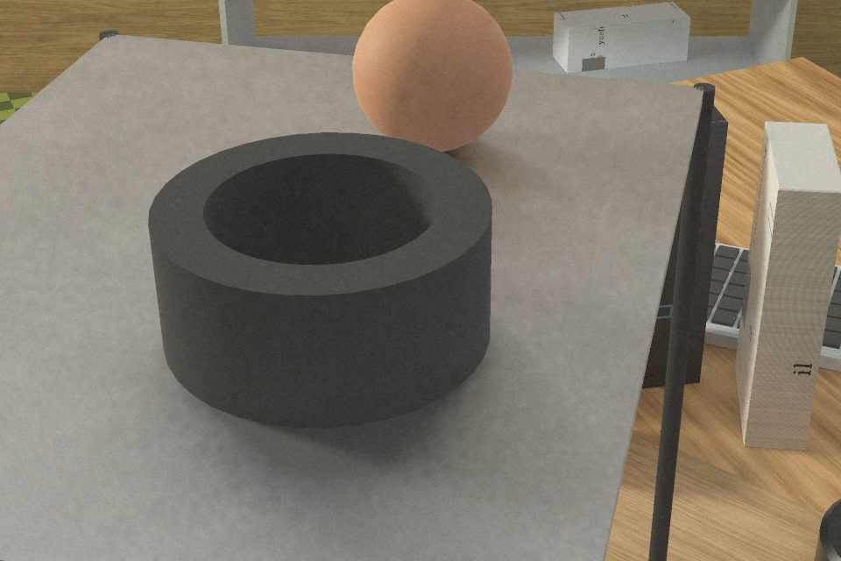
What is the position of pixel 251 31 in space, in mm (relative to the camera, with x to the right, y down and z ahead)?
(-282, -417, 2391)

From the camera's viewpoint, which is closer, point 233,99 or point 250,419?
point 250,419

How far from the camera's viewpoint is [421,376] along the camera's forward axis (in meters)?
0.44

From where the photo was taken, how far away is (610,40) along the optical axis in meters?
2.27

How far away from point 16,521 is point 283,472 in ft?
0.25

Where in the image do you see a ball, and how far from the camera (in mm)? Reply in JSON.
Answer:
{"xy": [433, 72], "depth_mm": 561}

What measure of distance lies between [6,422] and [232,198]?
0.10m

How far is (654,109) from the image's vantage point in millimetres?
640

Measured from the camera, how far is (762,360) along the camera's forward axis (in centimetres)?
90.4

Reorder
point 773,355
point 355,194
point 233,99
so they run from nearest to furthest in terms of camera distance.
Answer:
point 355,194 → point 233,99 → point 773,355

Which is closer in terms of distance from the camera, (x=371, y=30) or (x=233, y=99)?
(x=371, y=30)

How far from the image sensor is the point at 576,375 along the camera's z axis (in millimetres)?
462

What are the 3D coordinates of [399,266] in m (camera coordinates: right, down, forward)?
(-0.006, -0.004, 0.429)

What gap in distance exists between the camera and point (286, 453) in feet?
1.41

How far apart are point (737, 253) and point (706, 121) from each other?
1.567 ft

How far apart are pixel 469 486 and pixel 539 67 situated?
193.7cm

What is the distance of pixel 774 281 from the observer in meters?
0.87

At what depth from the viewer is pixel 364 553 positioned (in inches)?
15.39
